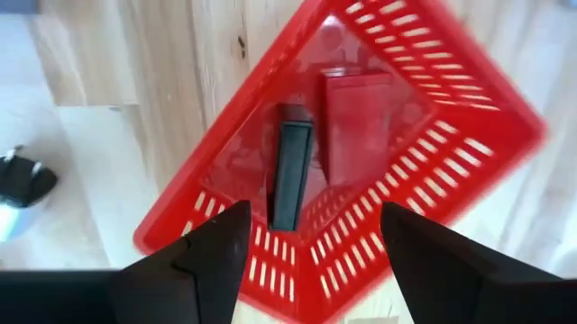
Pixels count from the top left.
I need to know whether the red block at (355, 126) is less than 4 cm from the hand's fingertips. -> No
